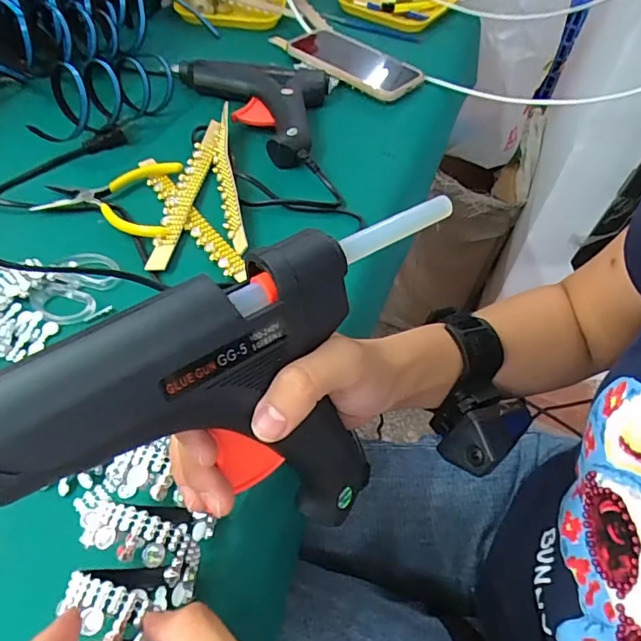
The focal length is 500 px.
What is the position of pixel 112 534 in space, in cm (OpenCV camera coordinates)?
(-9.2, 9.4, 21.9)

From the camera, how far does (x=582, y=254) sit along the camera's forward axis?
702 millimetres

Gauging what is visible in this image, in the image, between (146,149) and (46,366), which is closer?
(46,366)

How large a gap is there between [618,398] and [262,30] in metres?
0.543

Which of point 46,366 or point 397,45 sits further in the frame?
point 397,45

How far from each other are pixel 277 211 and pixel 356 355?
24.7cm

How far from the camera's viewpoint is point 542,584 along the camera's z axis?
1.023 feet

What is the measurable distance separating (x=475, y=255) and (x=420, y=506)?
2.035 ft

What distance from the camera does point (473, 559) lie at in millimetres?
435

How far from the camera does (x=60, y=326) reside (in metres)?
0.347

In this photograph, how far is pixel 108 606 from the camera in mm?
204

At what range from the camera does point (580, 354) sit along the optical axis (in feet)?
1.093

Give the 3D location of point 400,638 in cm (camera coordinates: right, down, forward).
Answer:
(5.8, 23.3, 36.4)

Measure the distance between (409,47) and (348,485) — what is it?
538 millimetres

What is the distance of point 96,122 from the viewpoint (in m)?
0.482

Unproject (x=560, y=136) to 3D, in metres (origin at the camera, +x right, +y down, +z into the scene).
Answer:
(0.382, -0.293, 0.792)

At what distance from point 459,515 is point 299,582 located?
0.493ft

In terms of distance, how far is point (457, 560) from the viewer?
17.13 inches

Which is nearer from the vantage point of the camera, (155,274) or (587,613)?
(587,613)

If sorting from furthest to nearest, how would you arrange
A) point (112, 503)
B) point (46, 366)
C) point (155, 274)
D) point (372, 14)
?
point (372, 14), point (155, 274), point (112, 503), point (46, 366)

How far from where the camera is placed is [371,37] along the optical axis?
1.866 ft

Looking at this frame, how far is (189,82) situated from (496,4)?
15.59 inches

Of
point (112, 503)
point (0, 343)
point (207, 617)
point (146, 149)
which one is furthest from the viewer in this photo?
point (146, 149)
